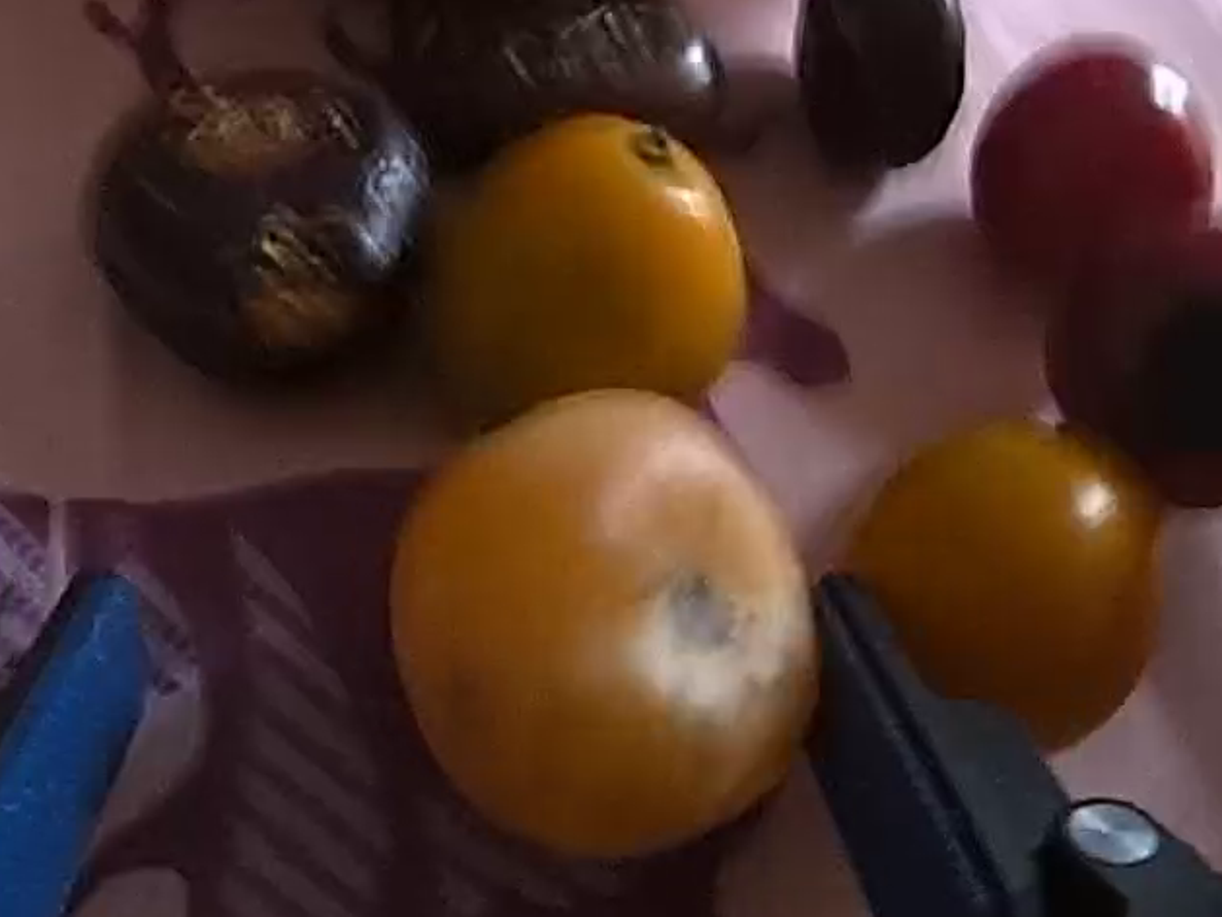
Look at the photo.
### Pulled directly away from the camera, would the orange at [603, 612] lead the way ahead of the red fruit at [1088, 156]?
No.

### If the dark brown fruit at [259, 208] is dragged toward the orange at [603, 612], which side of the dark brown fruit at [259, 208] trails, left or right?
Left.

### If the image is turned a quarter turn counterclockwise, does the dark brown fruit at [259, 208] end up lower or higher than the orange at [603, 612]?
Lower.

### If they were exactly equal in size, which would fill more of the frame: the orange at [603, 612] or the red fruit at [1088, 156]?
The orange.

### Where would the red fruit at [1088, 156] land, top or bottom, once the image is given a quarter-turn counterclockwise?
Top.

